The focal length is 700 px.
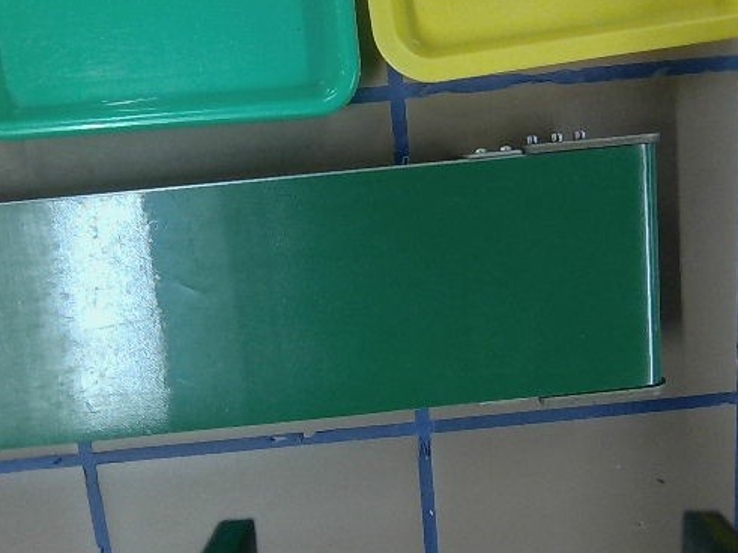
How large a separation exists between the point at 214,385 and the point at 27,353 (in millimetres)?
112

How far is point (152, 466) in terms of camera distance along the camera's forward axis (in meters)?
0.521

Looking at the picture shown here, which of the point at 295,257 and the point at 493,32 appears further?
the point at 493,32

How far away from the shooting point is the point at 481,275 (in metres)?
0.417

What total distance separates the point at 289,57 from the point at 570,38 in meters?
0.179

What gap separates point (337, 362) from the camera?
0.429m

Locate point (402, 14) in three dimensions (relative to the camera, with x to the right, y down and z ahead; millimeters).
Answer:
(21, -166, 443)

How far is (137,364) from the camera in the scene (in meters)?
0.433

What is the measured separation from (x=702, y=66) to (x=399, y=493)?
0.369 meters

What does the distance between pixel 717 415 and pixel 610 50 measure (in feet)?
0.914

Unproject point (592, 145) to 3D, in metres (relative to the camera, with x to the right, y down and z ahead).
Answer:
(0.130, -0.077, 0.400)

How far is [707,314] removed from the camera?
48.9 centimetres

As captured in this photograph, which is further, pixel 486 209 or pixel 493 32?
pixel 493 32

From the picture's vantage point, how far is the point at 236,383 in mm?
433

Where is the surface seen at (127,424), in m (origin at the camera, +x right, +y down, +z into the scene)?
(-0.148, 0.091, 0.439)

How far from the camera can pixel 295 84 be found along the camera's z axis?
18.21 inches

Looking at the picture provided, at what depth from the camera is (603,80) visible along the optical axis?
45.9 cm

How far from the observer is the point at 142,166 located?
1.570ft

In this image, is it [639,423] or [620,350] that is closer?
[620,350]

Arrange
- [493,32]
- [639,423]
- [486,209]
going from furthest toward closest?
[639,423] > [493,32] > [486,209]

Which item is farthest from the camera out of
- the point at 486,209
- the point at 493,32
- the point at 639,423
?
the point at 639,423

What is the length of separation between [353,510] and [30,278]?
0.901 ft

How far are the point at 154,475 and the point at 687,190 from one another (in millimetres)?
433
